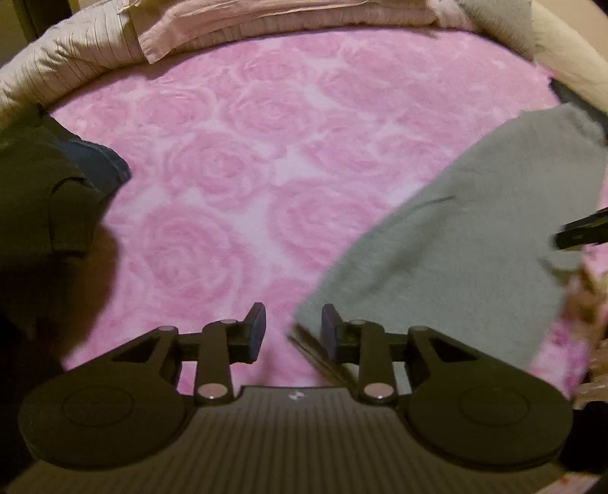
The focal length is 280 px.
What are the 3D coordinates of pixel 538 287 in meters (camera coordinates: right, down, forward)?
(0.264, 0.042, 0.234)

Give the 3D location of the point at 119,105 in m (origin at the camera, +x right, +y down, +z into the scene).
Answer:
(-0.297, -0.234, 0.346)

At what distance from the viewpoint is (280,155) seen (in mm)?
298

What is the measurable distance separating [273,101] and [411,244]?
0.258 m

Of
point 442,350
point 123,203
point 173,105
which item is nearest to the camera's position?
point 442,350

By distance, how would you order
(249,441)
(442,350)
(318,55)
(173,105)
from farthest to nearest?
(318,55), (173,105), (442,350), (249,441)

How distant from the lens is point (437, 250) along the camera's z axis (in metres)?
0.246

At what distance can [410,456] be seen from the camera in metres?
0.040

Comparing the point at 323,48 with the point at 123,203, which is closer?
the point at 123,203

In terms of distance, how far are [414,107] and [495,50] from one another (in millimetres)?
645

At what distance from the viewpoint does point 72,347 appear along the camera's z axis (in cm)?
19.3

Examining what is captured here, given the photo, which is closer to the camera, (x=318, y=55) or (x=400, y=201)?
(x=400, y=201)

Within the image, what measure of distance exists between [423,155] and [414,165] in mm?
27

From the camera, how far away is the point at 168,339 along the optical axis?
3.41 inches

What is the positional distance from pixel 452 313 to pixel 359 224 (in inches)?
4.67

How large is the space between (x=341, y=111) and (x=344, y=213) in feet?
0.531

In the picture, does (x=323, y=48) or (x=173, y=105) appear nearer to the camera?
(x=173, y=105)

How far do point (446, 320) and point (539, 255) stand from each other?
0.175 m

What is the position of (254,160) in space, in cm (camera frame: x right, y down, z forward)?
(-5.2, -9.5, 29.3)

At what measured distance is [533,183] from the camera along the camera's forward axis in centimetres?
30.0

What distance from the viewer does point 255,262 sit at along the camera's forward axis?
9.47 inches

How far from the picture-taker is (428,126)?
1.113 feet

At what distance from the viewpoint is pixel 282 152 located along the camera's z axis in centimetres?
29.9
